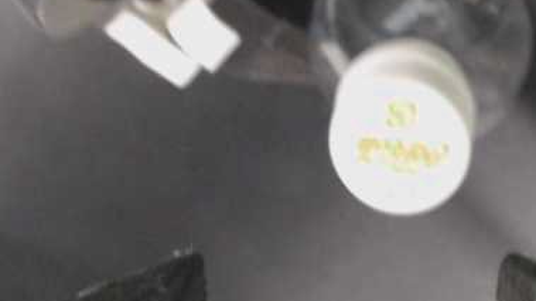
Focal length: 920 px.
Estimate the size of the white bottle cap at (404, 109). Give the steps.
Real size ≈ 4.1 cm
Edge pixels: (390, 212), (415, 40)
Apparent size = √((415 − 390)² + (212 − 40)²) = 174 px
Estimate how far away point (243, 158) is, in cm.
43.4
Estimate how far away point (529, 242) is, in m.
0.430
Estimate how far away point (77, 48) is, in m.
0.421
